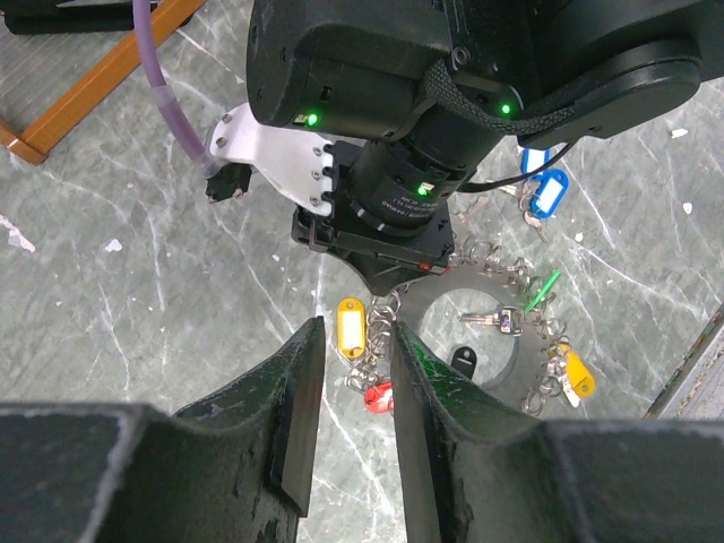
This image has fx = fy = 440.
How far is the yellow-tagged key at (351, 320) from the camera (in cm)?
35.9
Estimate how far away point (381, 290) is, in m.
0.351
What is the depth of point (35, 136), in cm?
35.1
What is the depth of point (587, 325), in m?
0.378
